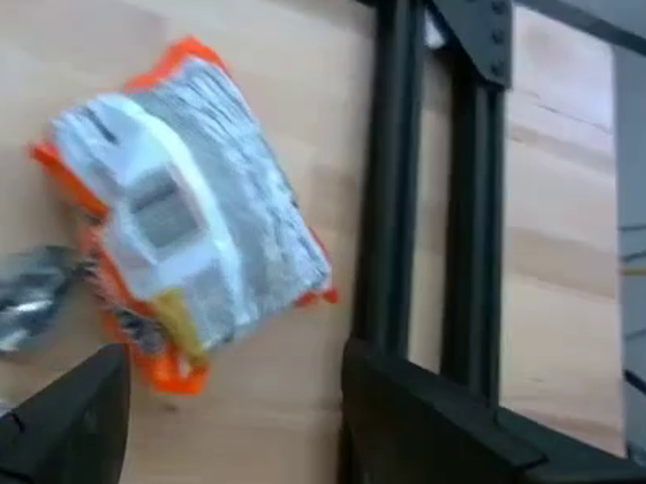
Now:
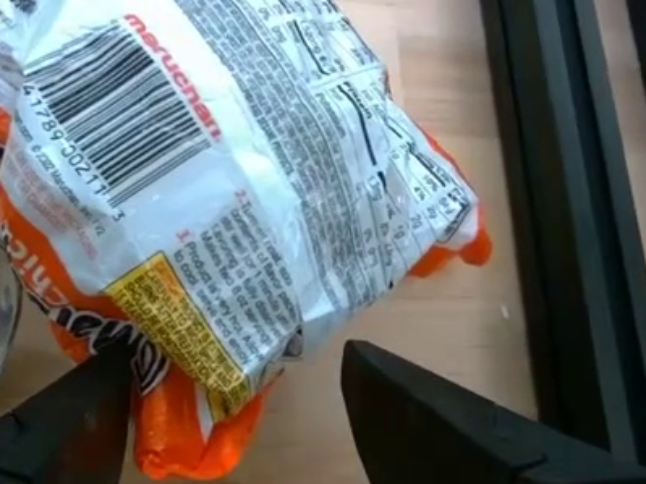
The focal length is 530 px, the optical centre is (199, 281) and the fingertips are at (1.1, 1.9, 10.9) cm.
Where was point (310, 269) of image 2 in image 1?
[242, 299]
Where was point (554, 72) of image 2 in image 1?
[388, 204]
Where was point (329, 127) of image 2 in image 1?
[259, 228]
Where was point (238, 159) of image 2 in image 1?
[216, 242]
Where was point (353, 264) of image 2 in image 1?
[264, 298]
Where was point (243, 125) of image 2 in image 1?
[220, 225]
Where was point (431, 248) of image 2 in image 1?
[304, 292]
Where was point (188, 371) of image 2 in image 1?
[178, 343]
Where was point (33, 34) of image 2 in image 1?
[119, 161]
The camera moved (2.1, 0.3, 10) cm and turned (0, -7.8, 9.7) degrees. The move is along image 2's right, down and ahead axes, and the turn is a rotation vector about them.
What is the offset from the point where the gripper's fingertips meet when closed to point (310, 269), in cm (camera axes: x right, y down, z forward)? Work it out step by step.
In image 1: (242, 299)
Lens distortion: small, but there's too little parallax to triangulate reliably
Depth by eye ≈ 9.8 cm
Right of the camera = (x - centre x) * depth / focal length = (310 - 199) * 9.8 / 530 = 2.1 cm
Down from the camera = (y - centre y) * depth / focal length = (269 - 281) * 9.8 / 530 = -0.2 cm
From the fingertips = (right, down, depth) - fingertips = (2.1, -0.2, 9.8) - (1.1, 1.9, 10.9) = (1.0, -2.1, -1.1) cm
Between the fingers? no
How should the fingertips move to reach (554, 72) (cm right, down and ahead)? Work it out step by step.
In image 1: (388, 204)
Lens distortion: small
Without the rotation = (388, 204) rotated by (0, 7.8, -9.7) degrees = (457, 161)
Shift in x = 457 - 554 = -97 px
Pixels from centre = 457 - 199 = 258 px
Depth = (focal length * move right - pixels from centre * move ahead) / shift = (530 * 2.1 - 258 * 10) / (-97) = (1113 - 2580) / (-97) = -1467 / (-97) = 15.1 cm
Right of the camera ≈ 10.3 cm
Down from the camera ≈ -6.1 cm
From the fingertips = (right, down, depth) - fingertips = (10.3, -6.1, 15.1) - (1.1, 1.9, 10.9) = (9.2, -8.0, 4.2) cm
Between the fingers? no
